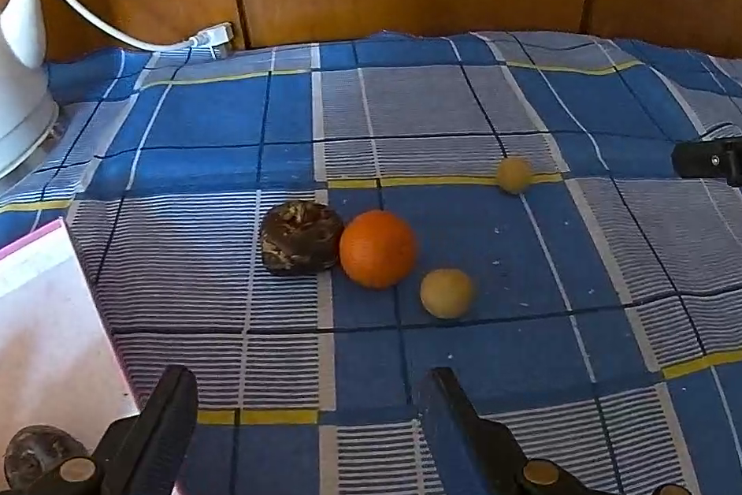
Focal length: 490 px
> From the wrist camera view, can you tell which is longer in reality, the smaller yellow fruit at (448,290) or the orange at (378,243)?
The orange
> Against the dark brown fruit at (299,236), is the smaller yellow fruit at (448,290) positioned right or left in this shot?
Right
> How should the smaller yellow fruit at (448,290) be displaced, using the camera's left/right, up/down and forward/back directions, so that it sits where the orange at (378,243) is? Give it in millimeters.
34 mm left, then 23 mm up, then 9 mm forward
